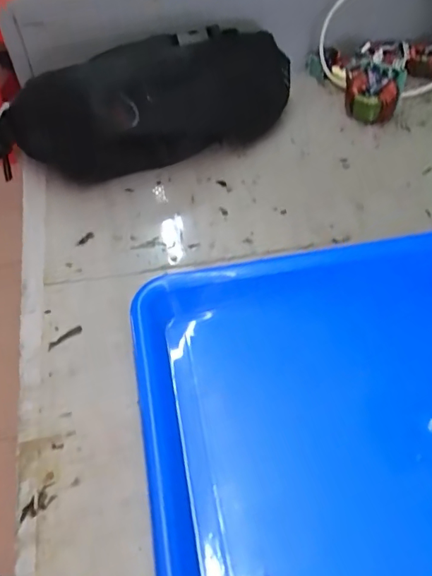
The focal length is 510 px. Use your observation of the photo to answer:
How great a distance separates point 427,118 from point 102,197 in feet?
1.072

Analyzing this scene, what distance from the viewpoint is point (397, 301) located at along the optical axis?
1.150 feet

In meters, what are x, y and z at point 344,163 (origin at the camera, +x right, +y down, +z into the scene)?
(0.118, -0.114, 0.458)

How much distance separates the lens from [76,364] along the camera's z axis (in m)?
0.348

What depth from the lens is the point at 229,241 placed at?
40.9 cm

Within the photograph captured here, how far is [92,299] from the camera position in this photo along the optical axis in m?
0.382

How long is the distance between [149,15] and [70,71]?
11.8 centimetres

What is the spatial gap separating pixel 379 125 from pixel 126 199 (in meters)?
0.260

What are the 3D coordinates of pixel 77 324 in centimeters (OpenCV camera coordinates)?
(-10.1, 2.6, 36.7)

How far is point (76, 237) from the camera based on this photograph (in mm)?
417

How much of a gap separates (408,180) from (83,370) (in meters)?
0.316

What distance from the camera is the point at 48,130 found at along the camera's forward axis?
0.470 meters

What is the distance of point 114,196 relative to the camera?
1.466 ft

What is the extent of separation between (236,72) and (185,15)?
0.085m

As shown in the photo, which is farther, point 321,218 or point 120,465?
point 321,218

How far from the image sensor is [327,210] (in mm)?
424

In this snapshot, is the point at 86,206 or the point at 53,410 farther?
the point at 86,206

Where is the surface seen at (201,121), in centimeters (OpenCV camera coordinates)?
(-1.3, -15.8, 46.6)

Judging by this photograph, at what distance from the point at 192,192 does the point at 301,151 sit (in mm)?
114

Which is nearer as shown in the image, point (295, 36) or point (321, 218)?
point (321, 218)

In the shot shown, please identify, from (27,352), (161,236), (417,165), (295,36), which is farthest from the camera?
(295,36)

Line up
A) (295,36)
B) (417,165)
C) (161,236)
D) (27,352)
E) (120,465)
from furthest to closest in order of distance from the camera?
(295,36), (417,165), (161,236), (27,352), (120,465)

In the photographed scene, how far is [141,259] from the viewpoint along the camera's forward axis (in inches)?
15.90
